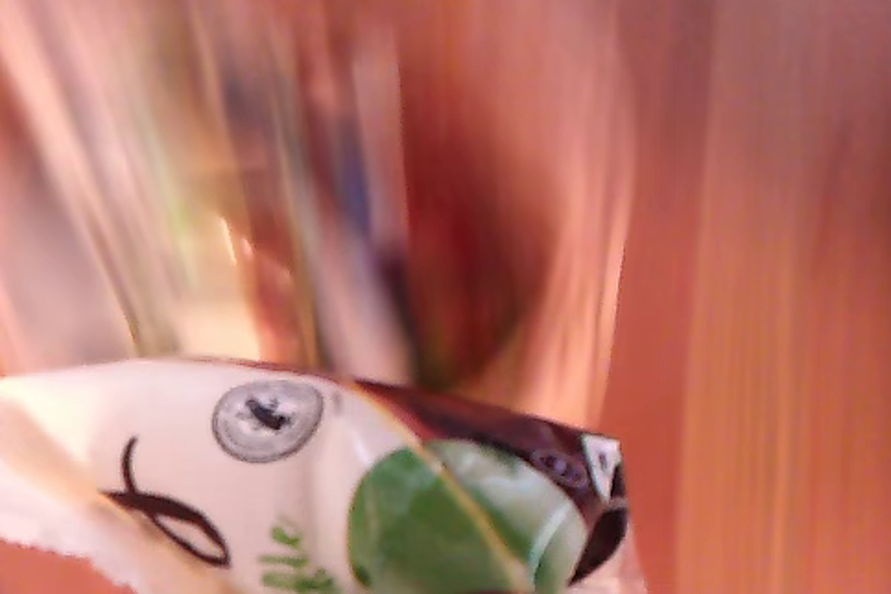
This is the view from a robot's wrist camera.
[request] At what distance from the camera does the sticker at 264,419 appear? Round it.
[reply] 0.10 metres
